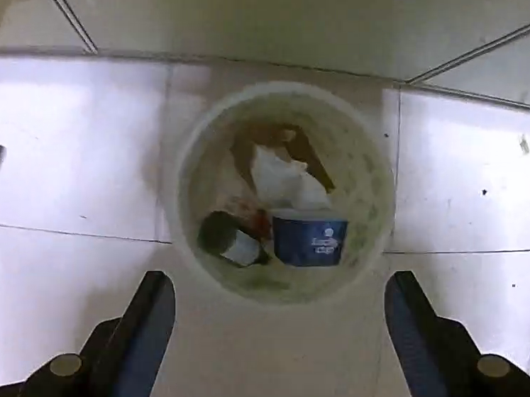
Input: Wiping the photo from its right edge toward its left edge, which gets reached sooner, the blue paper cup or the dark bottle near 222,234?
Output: the blue paper cup
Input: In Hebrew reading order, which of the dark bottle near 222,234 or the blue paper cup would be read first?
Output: the blue paper cup
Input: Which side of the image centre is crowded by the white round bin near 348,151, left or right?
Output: right
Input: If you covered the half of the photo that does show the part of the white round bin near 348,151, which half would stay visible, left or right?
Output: left
